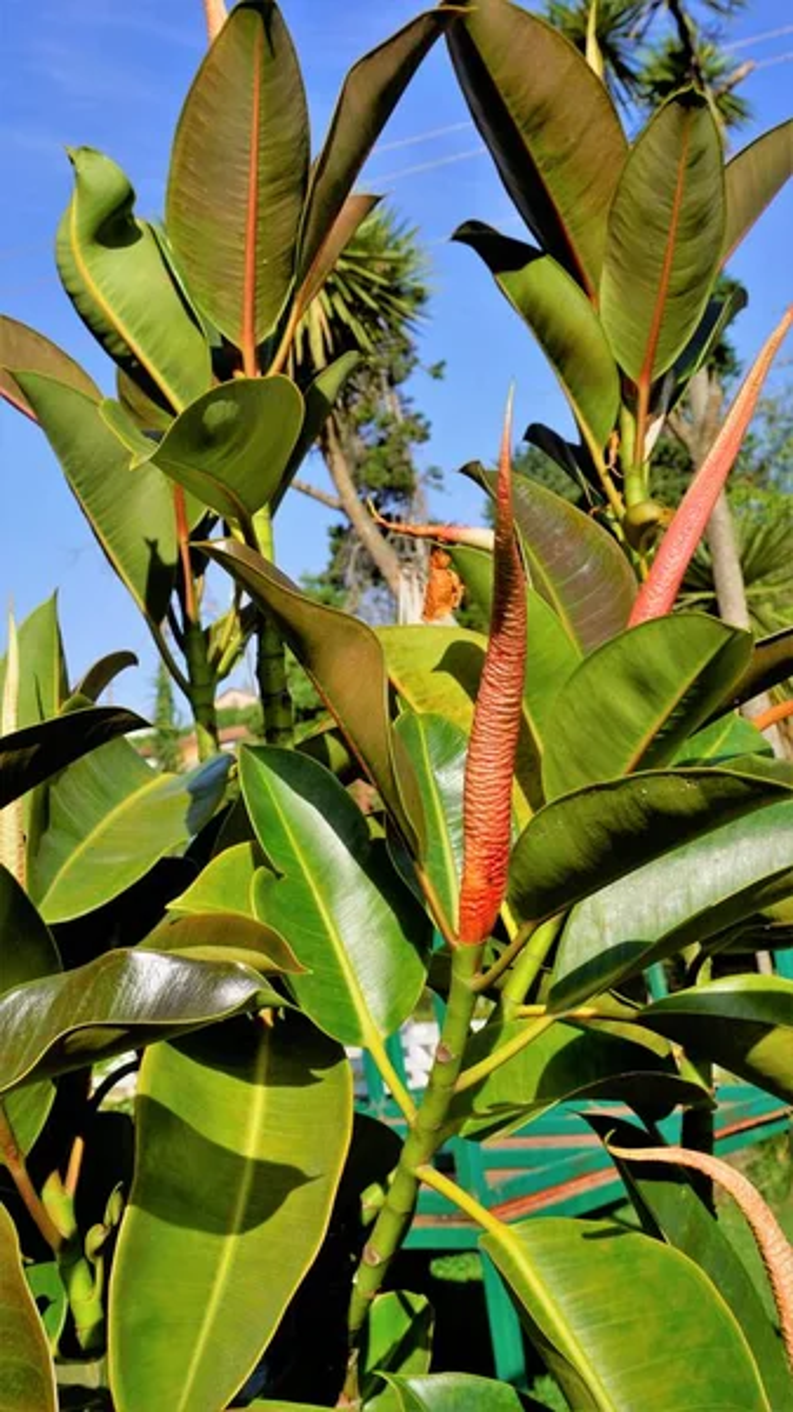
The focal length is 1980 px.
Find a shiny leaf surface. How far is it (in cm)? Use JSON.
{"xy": [332, 900], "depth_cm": 93.3}
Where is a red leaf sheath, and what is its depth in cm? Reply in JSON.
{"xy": [492, 733], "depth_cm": 75.6}
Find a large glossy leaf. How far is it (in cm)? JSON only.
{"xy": [335, 674], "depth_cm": 83.4}
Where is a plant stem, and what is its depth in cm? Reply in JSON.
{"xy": [415, 1149], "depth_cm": 86.3}
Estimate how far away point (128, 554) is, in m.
1.098
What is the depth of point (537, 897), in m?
0.800
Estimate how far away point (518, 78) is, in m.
1.029
